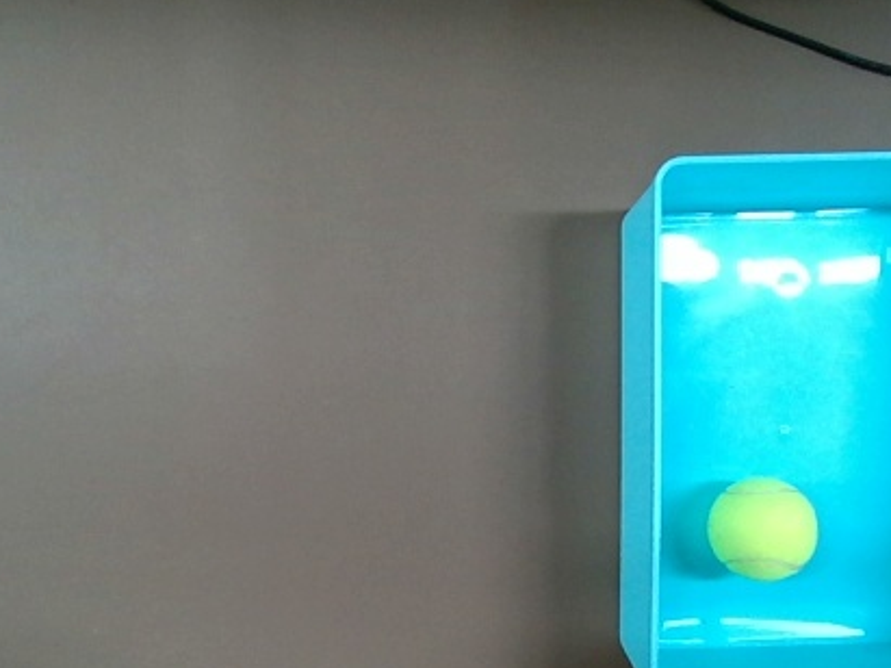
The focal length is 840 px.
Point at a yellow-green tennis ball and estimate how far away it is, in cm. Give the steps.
Location: (764, 530)
Opposite edges: (762, 478), (762, 580)
Apparent span = 580 - 478 = 102 px
Actual span: about 6.4 cm
Distance = focal length * actual span / apparent span = 840 * 6.4 / 102 = 52.7 cm
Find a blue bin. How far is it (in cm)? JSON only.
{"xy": [850, 324], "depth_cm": 55.5}
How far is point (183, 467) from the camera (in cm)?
56.5
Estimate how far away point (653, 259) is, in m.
0.459
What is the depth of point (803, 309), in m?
0.554
